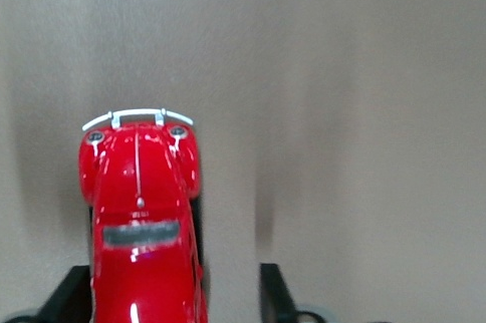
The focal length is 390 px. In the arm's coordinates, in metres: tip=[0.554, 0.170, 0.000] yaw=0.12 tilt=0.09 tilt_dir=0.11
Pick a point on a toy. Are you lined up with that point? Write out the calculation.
Toy: at (140, 231)
Going straight down, the gripper lands at: (176, 280)
Error right in the image ≈ -0.012 m
Error up in the image ≈ 0.033 m
Image right, in the arm's axes = (cos(yaw), sin(yaw)) = (cos(0.12), sin(0.12)) = (0.993, 0.120)
Image up, in the arm's axes = (-sin(yaw), cos(yaw)) = (-0.120, 0.993)
Move = error right · image right + error up · image up = -0.012 · (0.993, 0.120) + 0.033 · (-0.120, 0.993) = (-0.016, 0.031) m
Target = tip + move = (0.554, 0.170) + (-0.016, 0.031) = (0.538, 0.201) m
Distance to move = √((-0.016)² + 0.031²) = 0.035 m
Lined up (within 0.02 m)? 0.035 ≥ 0.02, so no
